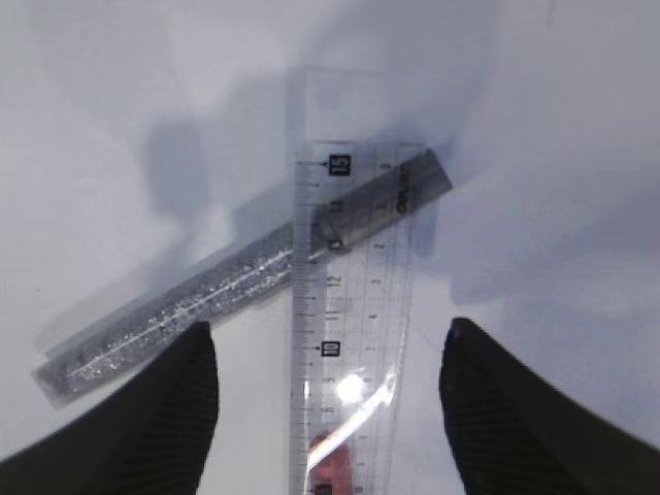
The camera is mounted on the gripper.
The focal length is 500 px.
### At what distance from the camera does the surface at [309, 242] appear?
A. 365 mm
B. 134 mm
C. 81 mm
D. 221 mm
B.

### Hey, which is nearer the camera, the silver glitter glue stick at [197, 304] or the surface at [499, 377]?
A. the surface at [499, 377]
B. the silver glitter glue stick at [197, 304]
A.

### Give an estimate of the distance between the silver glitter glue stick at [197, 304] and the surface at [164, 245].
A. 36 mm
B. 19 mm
B.

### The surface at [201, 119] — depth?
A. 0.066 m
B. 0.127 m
B.

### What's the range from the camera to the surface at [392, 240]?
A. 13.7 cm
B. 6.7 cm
A.

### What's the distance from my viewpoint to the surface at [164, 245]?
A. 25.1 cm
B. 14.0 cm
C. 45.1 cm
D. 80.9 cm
B.

